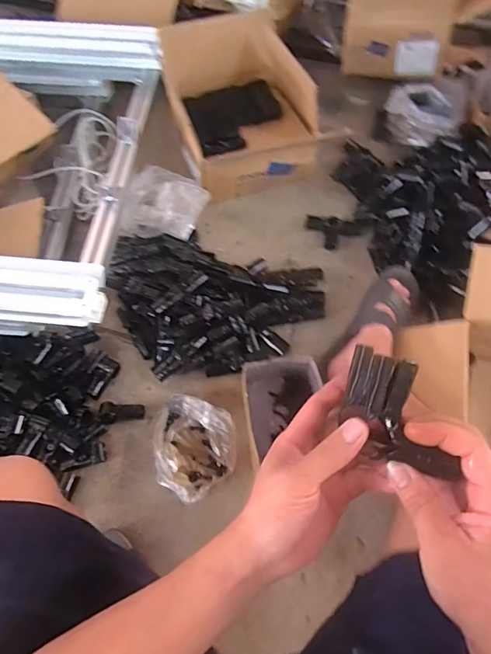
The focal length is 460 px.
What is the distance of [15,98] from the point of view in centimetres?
115.9

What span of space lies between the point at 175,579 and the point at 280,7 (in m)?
1.50

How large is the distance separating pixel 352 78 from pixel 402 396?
1325 millimetres

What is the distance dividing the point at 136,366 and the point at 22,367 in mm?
210

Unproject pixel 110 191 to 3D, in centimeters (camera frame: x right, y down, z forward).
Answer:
(-27.5, -27.7, 94.1)

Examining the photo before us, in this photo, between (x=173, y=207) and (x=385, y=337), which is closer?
(x=385, y=337)

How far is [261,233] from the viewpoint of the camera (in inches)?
45.92

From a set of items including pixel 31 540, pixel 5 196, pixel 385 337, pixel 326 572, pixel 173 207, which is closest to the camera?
pixel 31 540

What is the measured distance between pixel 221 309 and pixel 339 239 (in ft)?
1.19

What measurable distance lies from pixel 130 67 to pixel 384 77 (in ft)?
2.45

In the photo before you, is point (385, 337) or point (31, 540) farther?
point (385, 337)

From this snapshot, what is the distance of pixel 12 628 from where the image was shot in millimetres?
374

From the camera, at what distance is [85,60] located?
1.38 meters

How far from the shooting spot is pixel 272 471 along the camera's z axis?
1.183ft

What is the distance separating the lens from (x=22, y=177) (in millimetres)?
1178

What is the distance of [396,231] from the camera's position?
987 millimetres

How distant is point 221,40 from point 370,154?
49.2 centimetres

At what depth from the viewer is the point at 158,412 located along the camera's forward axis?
0.88m

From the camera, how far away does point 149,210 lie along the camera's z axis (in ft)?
3.45

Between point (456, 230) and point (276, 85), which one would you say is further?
point (276, 85)

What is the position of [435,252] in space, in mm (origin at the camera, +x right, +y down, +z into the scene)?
(415, -164, 1008)

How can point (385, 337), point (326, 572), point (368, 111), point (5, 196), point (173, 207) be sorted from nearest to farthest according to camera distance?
1. point (326, 572)
2. point (385, 337)
3. point (173, 207)
4. point (5, 196)
5. point (368, 111)

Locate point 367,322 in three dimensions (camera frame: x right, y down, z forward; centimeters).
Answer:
(23.4, -0.8, 88.7)
